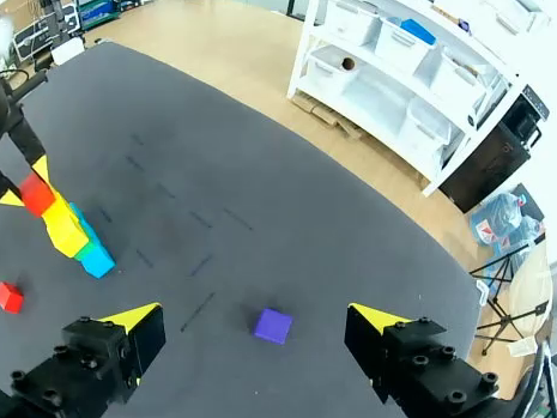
Operator: What's the distance from my viewpoint to the table at x=292, y=217?
A: 332mm B: 476mm
Robot: A
Operator: Which sits further from the lens, the point at x=243, y=248 or the purple cube at x=272, y=323?
A: the purple cube at x=272, y=323 B: the point at x=243, y=248
Robot: B
Operator: Give me the direct distance from the purple cube at x=272, y=323 to the table at x=292, y=217.
A: 145mm B: 251mm C: 84mm
Robot: A
Operator: depth check: the point at x=303, y=409 vs the point at x=339, y=337, which is farther
A: the point at x=303, y=409 B: the point at x=339, y=337
Robot: B
Operator: How far is the point at x=258, y=295 to the point at x=303, y=409?
A: 276mm B: 146mm C: 521mm D: 77mm
Robot: B
Operator: Could you estimate how far the point at x=400, y=222 is from the camera?
A: 579mm B: 142mm C: 227mm D: 362mm
Robot: D
